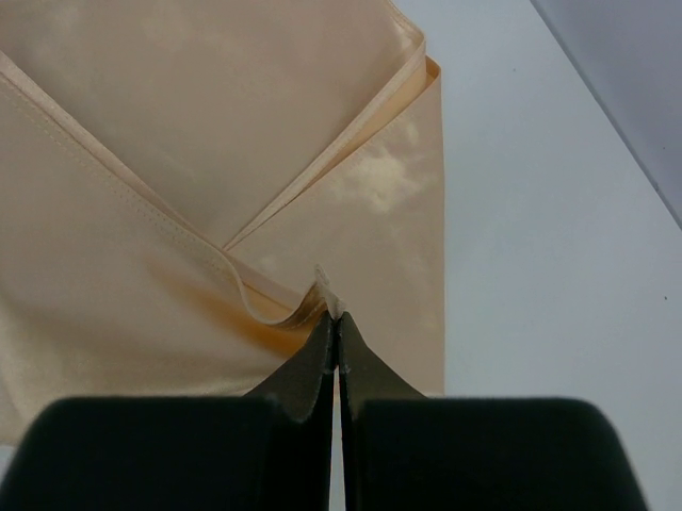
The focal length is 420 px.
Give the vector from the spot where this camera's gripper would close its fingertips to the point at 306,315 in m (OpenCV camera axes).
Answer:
(-0.011, 0.003, 0.020)

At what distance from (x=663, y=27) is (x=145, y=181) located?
416mm

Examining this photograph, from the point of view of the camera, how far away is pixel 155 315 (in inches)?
8.01

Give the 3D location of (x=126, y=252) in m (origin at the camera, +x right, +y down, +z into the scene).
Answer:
(-0.104, -0.002, 0.203)

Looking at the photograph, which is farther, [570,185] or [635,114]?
[635,114]

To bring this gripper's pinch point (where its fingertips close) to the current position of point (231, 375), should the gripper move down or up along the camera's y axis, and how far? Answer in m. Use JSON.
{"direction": "down", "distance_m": 0.040}

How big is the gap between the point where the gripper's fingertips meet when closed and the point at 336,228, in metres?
0.116

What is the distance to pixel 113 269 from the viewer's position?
0.658 feet

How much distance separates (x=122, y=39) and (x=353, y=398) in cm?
23.4

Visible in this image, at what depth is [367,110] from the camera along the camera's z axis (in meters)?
0.274

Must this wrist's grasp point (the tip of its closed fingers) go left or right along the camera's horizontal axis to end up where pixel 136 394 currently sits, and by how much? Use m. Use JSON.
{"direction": "left", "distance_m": 0.096}

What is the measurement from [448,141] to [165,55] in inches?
7.63

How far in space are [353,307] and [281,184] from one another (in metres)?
0.086

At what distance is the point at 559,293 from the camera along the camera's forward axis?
339 millimetres

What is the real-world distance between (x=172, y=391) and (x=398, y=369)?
13.4cm

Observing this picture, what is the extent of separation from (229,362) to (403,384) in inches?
5.85

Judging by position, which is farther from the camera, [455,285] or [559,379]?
[559,379]

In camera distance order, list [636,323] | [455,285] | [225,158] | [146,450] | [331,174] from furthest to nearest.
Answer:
[636,323]
[455,285]
[331,174]
[225,158]
[146,450]

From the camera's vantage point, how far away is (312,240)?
251 millimetres

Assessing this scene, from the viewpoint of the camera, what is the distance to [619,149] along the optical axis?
0.394m

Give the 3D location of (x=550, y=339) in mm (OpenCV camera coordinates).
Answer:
(168, 66, 329)

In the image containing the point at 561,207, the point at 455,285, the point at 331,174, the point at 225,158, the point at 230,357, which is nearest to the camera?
the point at 230,357

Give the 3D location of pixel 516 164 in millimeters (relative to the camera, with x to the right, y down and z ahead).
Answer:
(142, -74, 333)

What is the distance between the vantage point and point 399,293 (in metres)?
0.270

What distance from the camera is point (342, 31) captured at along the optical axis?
0.276 m

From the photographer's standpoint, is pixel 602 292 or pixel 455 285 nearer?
pixel 455 285

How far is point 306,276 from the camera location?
24.6 cm
